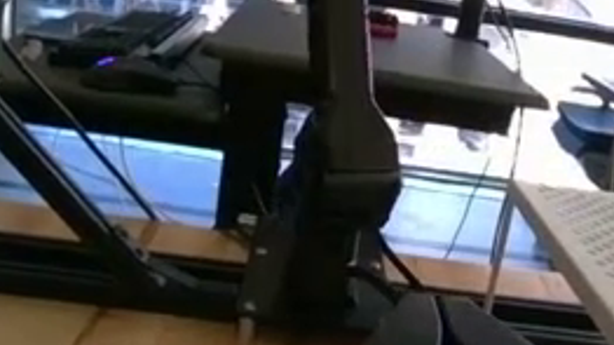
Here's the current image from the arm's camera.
Looking at the point at x=280, y=22 and the point at x=258, y=73, the one further back is the point at x=280, y=22.
Looking at the point at x=523, y=36 and the point at x=439, y=71, the one further back is the point at x=523, y=36.
Looking at the point at x=193, y=90 and the point at x=575, y=50, the one further back is the point at x=575, y=50.
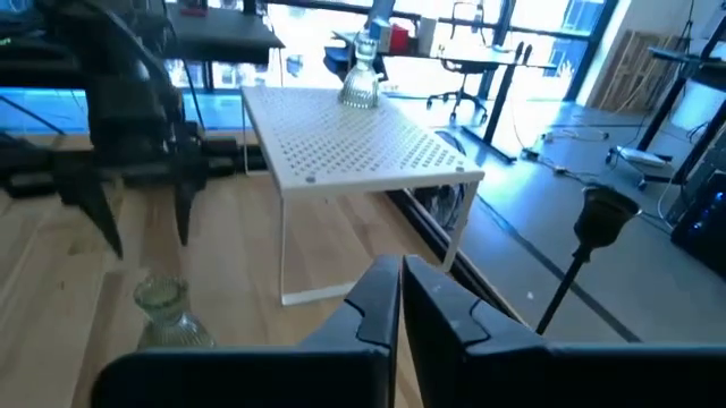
Looking at the point at x=618, y=117 and the point at x=479, y=217, the one further back is the point at x=618, y=117.
Looking at the point at x=294, y=68 and the point at x=687, y=275, the one further back is the point at x=294, y=68.
Looking at the point at x=660, y=239 and the point at x=290, y=161, the one further back is the point at x=660, y=239.
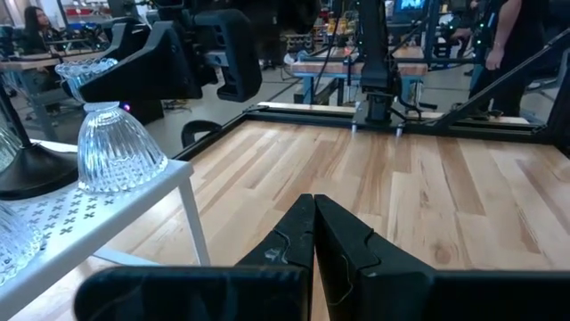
Looking at the point at x=297, y=118 and the point at x=314, y=293, the one further back is the point at x=297, y=118.
Looking at the point at x=280, y=44 and the point at x=226, y=194, the one further back is the point at x=226, y=194.
Looking at the point at x=468, y=201 and the point at x=414, y=149, the one further back is the point at x=414, y=149.
